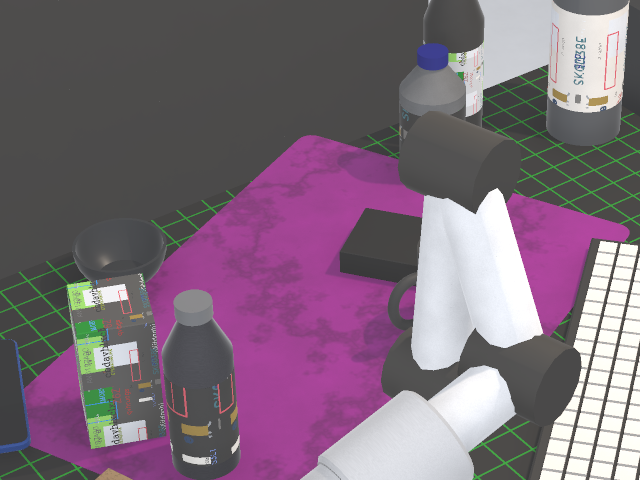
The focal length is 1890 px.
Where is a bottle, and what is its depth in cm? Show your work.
Pixel: (200, 391)
Endpoints: (165, 387), (234, 381)
Span in the image = √((234 - 165)² + (387 - 381)²) = 69 px
Actual span ≈ 5.4 cm
Depth = focal length × actual span / span in the image = 1890 × 5.4 / 69 = 147.9 cm
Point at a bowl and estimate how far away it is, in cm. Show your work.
Pixel: (120, 249)
Endpoints: (72, 248), (165, 251)
Span in the image = √((165 - 72)² + (251 - 248)²) = 93 px
Actual span ≈ 8.8 cm
Depth = focal length × actual span / span in the image = 1890 × 8.8 / 93 = 178.8 cm
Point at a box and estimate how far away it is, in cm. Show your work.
Pixel: (117, 360)
Endpoints: (107, 278), (128, 441)
Span in the image = √((128 - 107)² + (441 - 278)²) = 164 px
Actual span ≈ 13.7 cm
Depth = focal length × actual span / span in the image = 1890 × 13.7 / 164 = 157.9 cm
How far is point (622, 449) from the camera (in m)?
1.52
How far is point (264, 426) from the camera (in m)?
1.58
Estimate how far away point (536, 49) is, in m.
3.74
